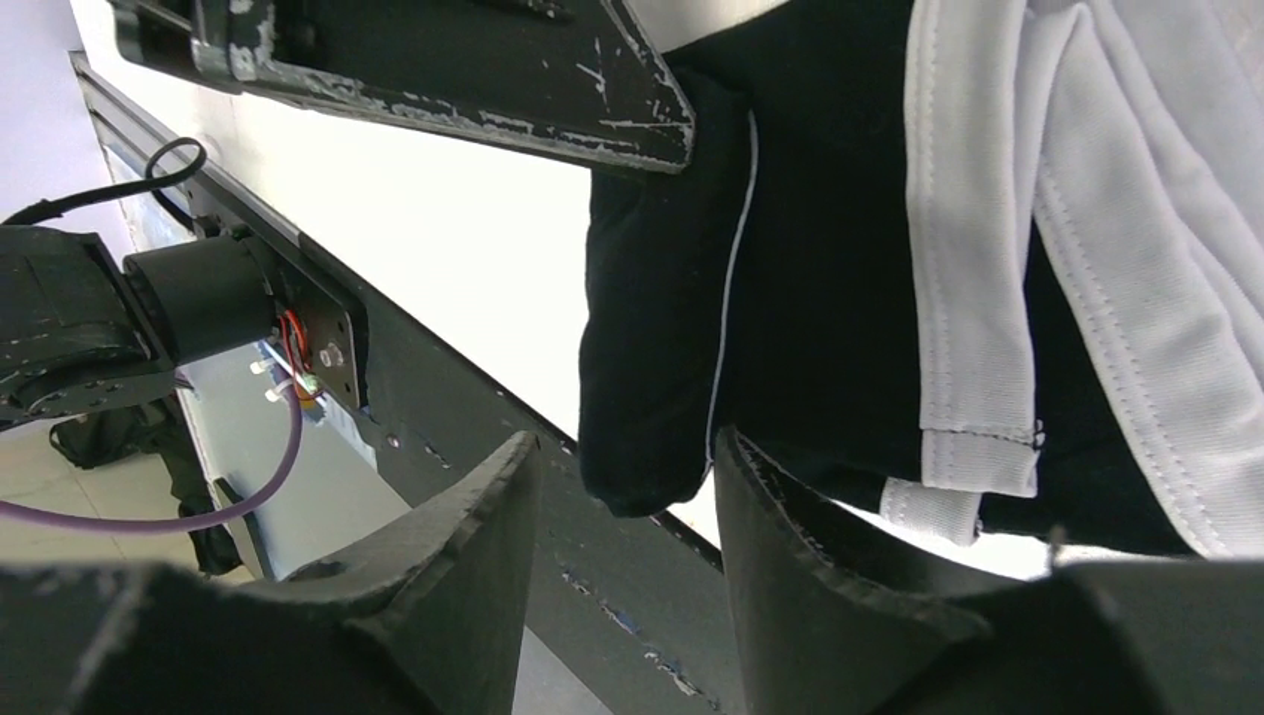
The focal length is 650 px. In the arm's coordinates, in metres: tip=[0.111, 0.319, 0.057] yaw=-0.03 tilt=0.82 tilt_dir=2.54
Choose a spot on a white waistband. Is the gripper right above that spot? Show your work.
White waistband: pixel (971, 270)
Where the gripper would land: (627, 440)
Gap right in the image ≈ 0.054 m
Gap up in the image ≈ 0.043 m
Image right, in the arm's axes = (cos(yaw), sin(yaw)) = (cos(-0.03), sin(-0.03)) = (1.000, -0.030)
Image up, in the arm's axes = (-sin(yaw), cos(yaw)) = (0.030, 1.000)
Move = gap right × image right + gap up × image up = 0.054 × (1.000, -0.030) + 0.043 × (0.030, 1.000) = (0.055, 0.041) m
New position = tip + move = (0.111, 0.319) + (0.055, 0.041) = (0.166, 0.360) m
Length of the move = √(0.055² + 0.041²) = 0.069 m
Lined up (within 0.02 m)? 0.069 ≥ 0.02, so no
